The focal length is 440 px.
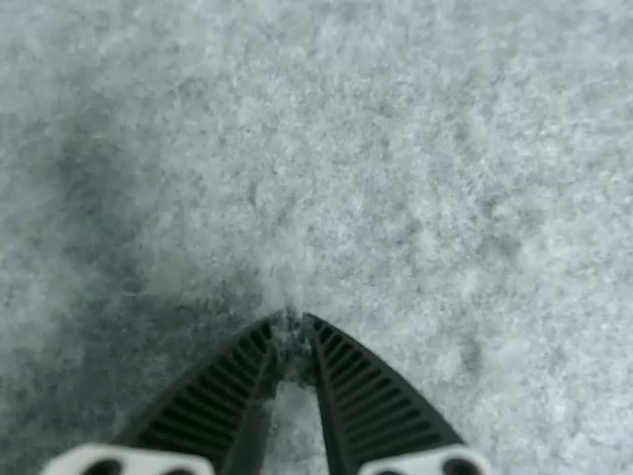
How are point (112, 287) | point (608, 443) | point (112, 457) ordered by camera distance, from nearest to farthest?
point (112, 457) < point (608, 443) < point (112, 287)

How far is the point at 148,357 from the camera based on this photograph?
5.46 inches

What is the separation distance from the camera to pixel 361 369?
10.6cm

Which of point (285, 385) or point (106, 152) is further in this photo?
point (106, 152)

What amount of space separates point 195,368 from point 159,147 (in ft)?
0.268

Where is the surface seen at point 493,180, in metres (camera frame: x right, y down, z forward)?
(0.050, -0.017, 0.136)

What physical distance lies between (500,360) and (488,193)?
0.162ft

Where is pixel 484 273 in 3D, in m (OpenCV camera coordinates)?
(0.046, 0.011, 0.132)

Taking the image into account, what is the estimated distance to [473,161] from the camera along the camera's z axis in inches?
5.43

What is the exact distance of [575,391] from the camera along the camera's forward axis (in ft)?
0.408

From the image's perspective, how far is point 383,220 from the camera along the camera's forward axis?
138 mm

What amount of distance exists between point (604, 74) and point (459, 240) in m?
0.069

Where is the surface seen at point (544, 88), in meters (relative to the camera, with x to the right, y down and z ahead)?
(0.067, -0.046, 0.140)

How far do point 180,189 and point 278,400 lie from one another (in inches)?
2.89

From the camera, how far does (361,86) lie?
146 mm

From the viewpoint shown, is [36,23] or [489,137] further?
[36,23]

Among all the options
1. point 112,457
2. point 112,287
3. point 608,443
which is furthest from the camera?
point 112,287

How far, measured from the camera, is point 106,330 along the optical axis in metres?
0.141

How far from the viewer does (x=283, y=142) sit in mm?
145

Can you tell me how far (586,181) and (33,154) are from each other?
7.04 inches

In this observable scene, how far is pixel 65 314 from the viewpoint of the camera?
14.3 centimetres

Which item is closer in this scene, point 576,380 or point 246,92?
point 576,380

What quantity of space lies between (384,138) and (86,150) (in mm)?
100
